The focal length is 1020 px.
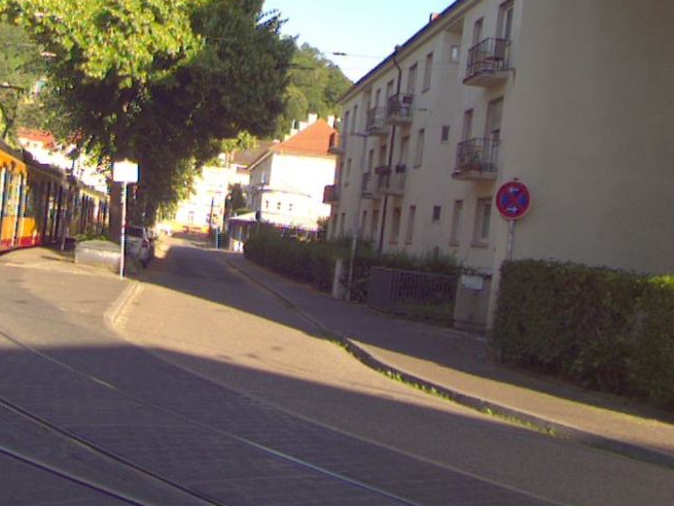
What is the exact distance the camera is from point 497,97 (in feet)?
105

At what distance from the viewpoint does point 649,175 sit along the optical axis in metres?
17.0

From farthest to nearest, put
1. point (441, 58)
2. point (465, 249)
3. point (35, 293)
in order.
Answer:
point (441, 58) > point (465, 249) > point (35, 293)

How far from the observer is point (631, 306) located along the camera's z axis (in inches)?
559

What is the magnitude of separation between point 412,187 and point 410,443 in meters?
33.3

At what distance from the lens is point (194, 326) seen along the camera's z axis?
17.2m

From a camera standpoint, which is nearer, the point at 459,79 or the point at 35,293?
the point at 35,293

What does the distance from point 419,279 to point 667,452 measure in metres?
18.4

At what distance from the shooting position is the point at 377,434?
9.29 m

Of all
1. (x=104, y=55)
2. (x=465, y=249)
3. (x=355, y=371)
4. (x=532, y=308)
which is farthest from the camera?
(x=465, y=249)

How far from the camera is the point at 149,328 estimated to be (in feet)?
51.1

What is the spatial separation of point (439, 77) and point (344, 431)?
31.7m

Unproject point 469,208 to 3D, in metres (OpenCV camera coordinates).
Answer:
(4.02, -1.35, 33.64)

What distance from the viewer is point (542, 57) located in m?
17.3

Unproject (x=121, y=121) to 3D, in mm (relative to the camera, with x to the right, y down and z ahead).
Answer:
(-6840, -4038, 31804)

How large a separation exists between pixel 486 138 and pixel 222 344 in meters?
19.5

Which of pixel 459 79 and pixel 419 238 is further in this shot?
pixel 419 238

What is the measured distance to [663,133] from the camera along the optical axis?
55.8 ft

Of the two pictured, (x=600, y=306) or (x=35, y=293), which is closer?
(x=600, y=306)

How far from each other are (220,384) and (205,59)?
1922cm

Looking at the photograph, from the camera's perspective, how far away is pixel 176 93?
33952 millimetres

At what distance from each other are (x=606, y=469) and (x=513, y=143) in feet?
70.6

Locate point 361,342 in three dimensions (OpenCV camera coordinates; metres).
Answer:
(0.36, 1.50, 18.21)
